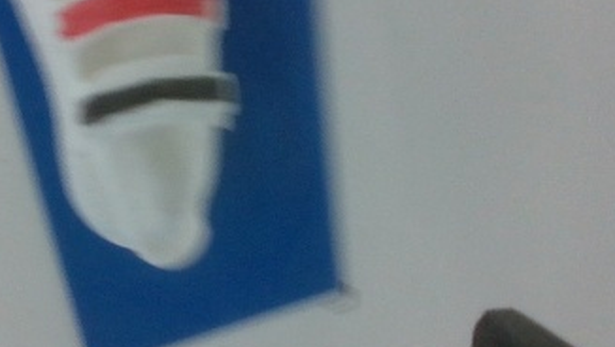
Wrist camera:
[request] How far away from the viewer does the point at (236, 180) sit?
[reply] 286 millimeters
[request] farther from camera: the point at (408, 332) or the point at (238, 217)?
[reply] the point at (408, 332)
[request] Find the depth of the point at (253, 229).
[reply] 297 millimeters
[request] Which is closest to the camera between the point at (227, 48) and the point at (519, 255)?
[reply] the point at (227, 48)
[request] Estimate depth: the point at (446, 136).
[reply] 319 millimeters
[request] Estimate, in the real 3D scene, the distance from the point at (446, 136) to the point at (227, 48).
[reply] 96 millimeters
